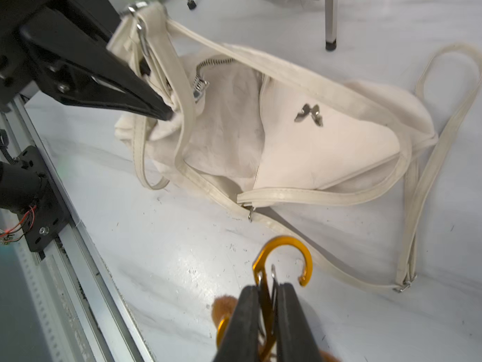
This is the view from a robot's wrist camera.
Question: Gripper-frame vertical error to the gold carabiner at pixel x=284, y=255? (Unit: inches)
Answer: down 4.8

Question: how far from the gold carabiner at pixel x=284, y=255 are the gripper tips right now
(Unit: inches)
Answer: 7.2

